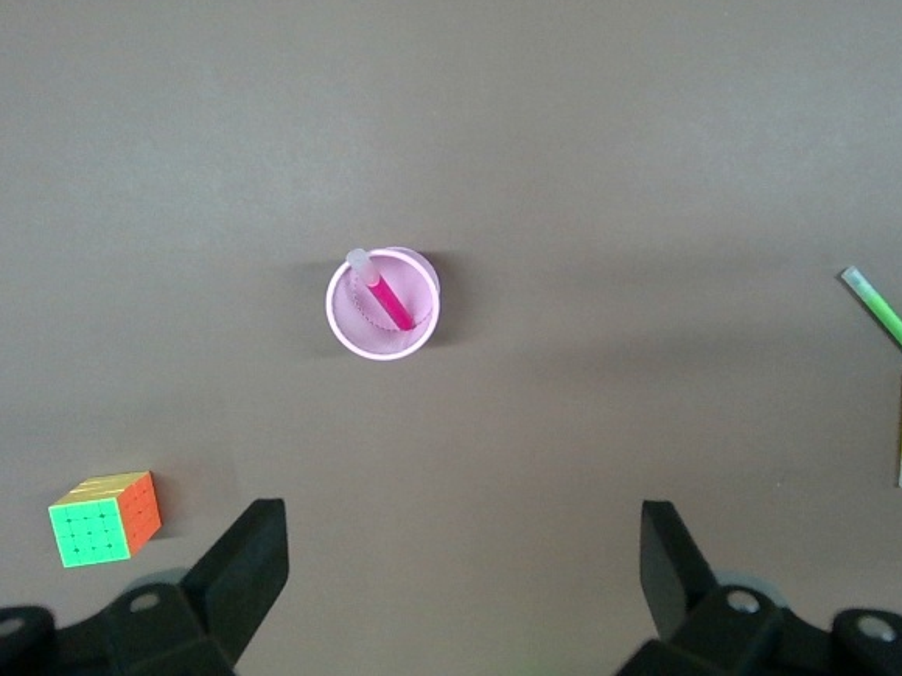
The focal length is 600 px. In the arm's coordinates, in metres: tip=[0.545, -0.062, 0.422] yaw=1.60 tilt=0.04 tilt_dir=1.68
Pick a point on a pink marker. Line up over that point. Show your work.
Pink marker: at (358, 257)
Where the gripper would land: (473, 336)
Offset right in the picture: about -0.086 m
Offset up in the picture: about 0.079 m
Picture right, in the arm's axes = (cos(yaw), sin(yaw)) = (cos(1.60), sin(1.60)) = (-0.029, 1.000)
Picture up, in the arm's axes = (-sin(yaw), cos(yaw)) = (-1.000, -0.029)
Move = offset right * picture right + offset up * picture up = -0.086 * (-0.029, 1.000) + 0.079 * (-1.000, -0.029) = (-0.077, -0.088) m
Goal = tip + move = (0.545, -0.062) + (-0.077, -0.088) = (0.468, -0.150) m
Length of the move = sqrt((-0.077)^2 + (-0.088)^2) = 0.117 m
Lined up before moving (within 0.02 m)? 0.117 >= 0.02, so no
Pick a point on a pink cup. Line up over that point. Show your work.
Pink cup: at (361, 325)
Where the gripper would land: (473, 336)
Offset right in the picture: about -0.102 m
Offset up in the picture: about 0.017 m
Picture right, in the arm's axes = (cos(yaw), sin(yaw)) = (cos(1.60), sin(1.60)) = (-0.029, 1.000)
Picture up, in the arm's axes = (-sin(yaw), cos(yaw)) = (-1.000, -0.029)
Move = offset right * picture right + offset up * picture up = -0.102 * (-0.029, 1.000) + 0.017 * (-1.000, -0.029) = (-0.014, -0.102) m
Goal = tip + move = (0.545, -0.062) + (-0.014, -0.102) = (0.531, -0.164) m
Length of the move = sqrt((-0.014)^2 + (-0.102)^2) = 0.103 m
Lined up before moving (within 0.02 m)? 0.103 >= 0.02, so no
